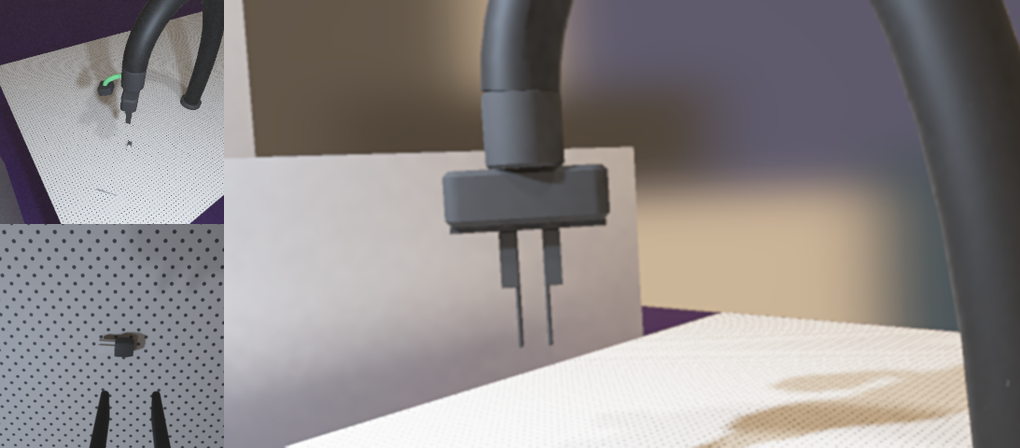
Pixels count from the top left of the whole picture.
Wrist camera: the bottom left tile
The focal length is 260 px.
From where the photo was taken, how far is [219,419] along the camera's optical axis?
272 millimetres

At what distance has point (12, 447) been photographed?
0.30 metres

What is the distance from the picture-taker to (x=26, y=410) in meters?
0.28

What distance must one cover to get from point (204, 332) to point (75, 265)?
5.22 inches

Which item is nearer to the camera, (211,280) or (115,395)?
(211,280)

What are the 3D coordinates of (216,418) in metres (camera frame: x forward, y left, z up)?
(0.272, -0.110, -0.087)

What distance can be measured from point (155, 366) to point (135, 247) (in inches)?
4.42

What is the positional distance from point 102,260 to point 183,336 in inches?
4.00

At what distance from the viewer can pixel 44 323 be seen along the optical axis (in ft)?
0.82

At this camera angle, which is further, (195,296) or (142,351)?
(142,351)

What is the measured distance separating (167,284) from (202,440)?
0.17 metres

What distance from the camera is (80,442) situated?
294mm

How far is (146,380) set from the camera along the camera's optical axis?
0.26 metres

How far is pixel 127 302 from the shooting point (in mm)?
239

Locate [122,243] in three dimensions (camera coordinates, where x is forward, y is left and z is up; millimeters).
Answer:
(223, -9, 78)

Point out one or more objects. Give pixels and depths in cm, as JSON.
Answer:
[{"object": "plug", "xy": [117, 346], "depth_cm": 23.8}]

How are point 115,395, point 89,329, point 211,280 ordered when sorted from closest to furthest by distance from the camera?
1. point 211,280
2. point 89,329
3. point 115,395

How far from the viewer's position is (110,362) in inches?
10.21
